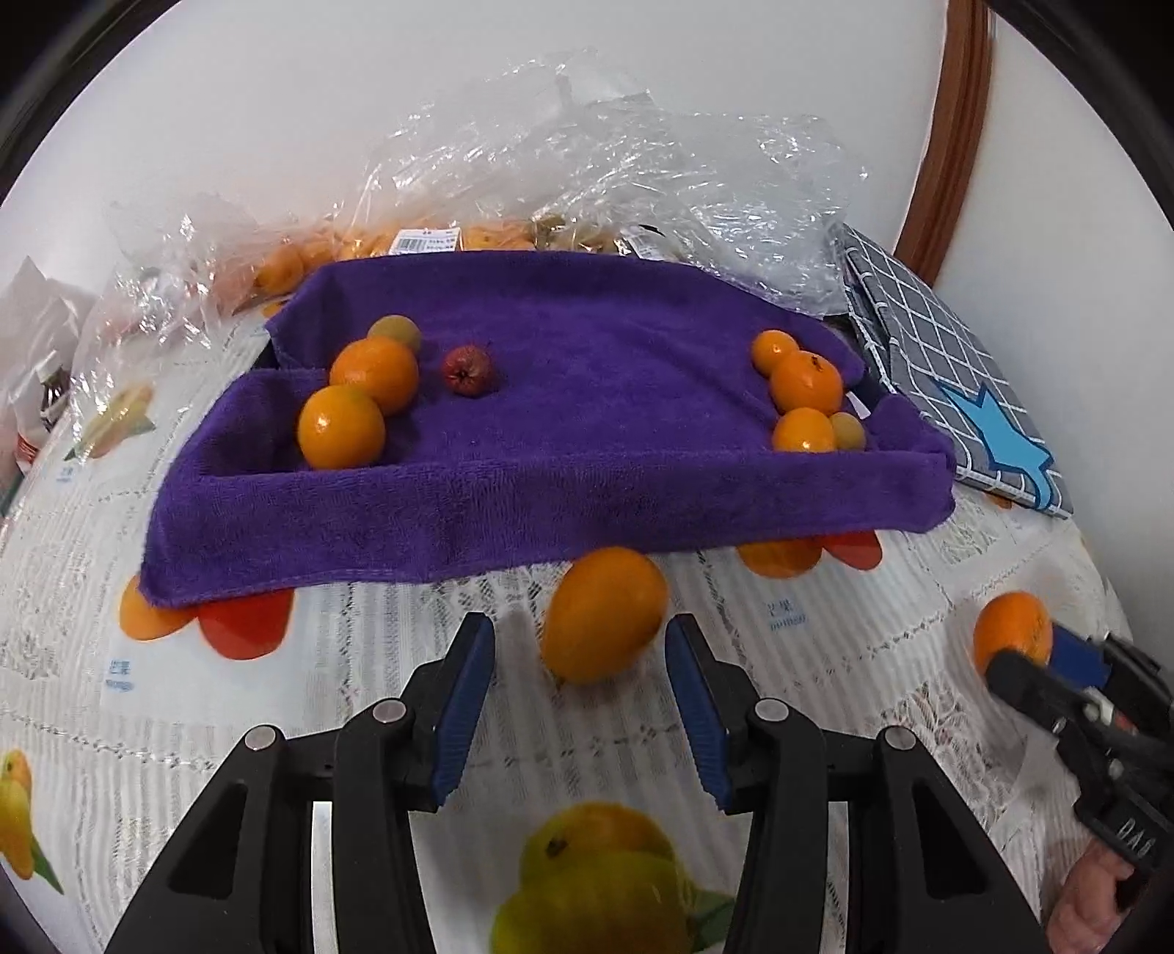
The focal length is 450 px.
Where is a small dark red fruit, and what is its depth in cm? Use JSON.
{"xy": [467, 369], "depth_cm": 18.7}
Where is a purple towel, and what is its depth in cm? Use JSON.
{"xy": [629, 419], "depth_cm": 20.4}
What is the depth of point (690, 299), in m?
0.288
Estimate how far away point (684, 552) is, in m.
0.162
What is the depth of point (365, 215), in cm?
28.4
